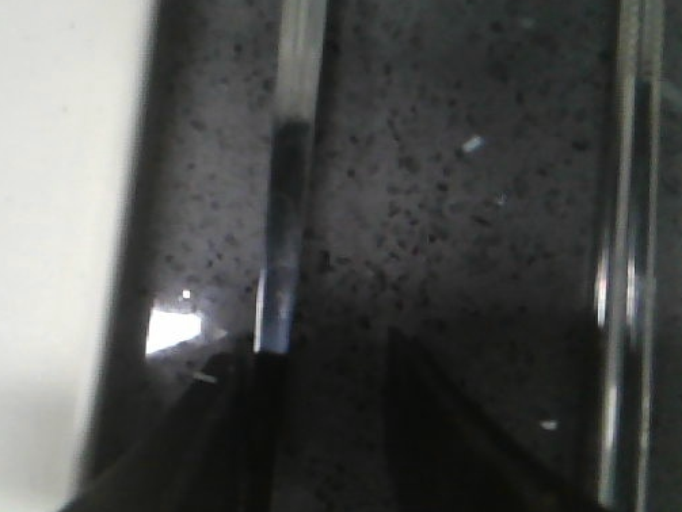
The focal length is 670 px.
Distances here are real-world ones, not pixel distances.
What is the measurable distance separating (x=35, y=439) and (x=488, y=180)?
9.8cm

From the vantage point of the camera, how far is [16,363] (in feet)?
0.410

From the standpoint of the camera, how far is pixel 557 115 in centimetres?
12.7

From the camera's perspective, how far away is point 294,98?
4.91 inches

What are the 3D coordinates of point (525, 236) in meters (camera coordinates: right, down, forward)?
(0.035, -0.004, 0.128)

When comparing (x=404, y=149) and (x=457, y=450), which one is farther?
(x=404, y=149)

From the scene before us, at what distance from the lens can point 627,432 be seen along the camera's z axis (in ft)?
0.428

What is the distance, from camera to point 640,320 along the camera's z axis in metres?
0.130

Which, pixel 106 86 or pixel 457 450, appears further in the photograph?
pixel 106 86

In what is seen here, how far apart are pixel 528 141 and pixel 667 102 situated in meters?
0.027

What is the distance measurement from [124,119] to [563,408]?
98mm

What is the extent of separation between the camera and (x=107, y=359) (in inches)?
4.99

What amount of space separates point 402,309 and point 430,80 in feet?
0.143

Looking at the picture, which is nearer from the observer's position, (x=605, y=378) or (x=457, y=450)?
(x=457, y=450)

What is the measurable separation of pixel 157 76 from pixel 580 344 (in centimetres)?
9.5

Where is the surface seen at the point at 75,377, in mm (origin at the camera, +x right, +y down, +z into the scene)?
(-50, 23, 125)

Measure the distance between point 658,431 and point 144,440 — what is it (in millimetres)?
97

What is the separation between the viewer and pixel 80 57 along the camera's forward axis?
0.120 m

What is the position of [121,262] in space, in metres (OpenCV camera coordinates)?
(-0.042, 0.001, 0.125)

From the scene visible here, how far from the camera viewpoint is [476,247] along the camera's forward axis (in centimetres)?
12.8

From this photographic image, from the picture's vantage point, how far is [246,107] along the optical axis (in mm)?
125
